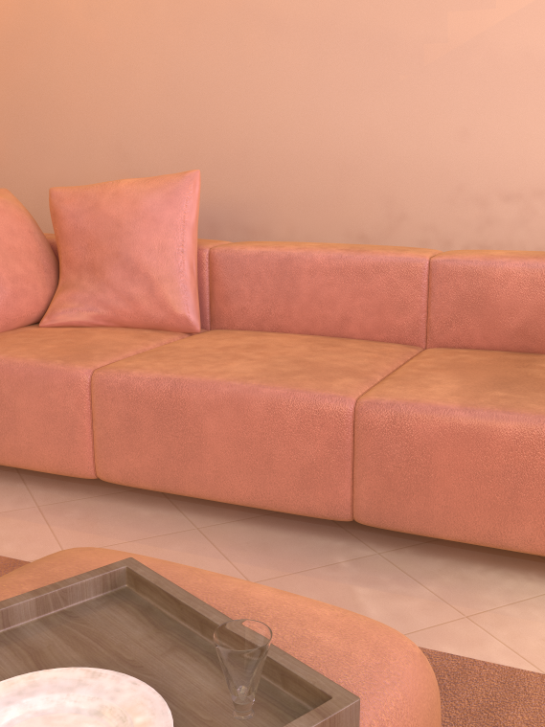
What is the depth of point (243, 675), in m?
0.840
